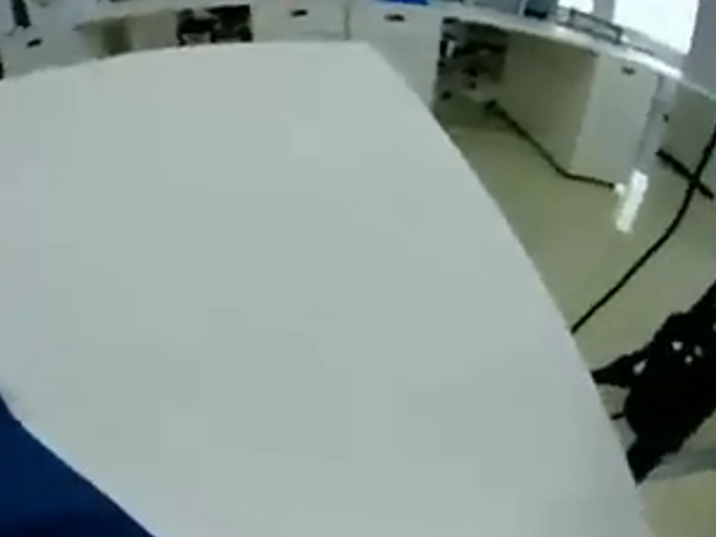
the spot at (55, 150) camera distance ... 42.8 centimeters
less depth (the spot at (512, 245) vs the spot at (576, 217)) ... the spot at (512, 245)
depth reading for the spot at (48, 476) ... 14.8 centimeters
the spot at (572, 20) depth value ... 352.5 centimeters
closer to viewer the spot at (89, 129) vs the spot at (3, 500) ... the spot at (3, 500)
